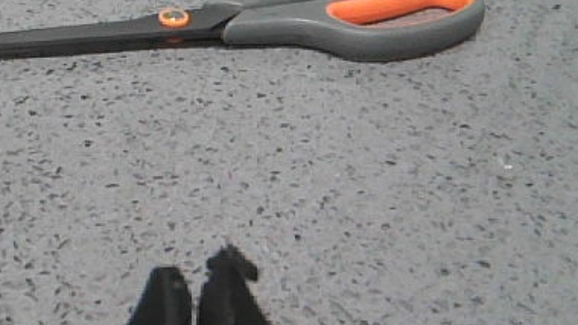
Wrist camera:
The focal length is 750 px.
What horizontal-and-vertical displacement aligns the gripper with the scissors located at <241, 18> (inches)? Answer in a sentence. The lateral and vertical move bringing the gripper in line with the scissors located at <241, 18> is 0.7 inches to the right and 0.4 inches up.
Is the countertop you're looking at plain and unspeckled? No, the countertop is covered in small dark speckles.
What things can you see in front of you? I can see a pair of scissors on a speckled countertop, and the dark tips of my gripper.
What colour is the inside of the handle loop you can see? Orange
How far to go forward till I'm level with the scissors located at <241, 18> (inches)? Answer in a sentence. Moving straight along its axis, the tool tip reaches the level of the scissors located at <241, 18> after 6.2 inches.
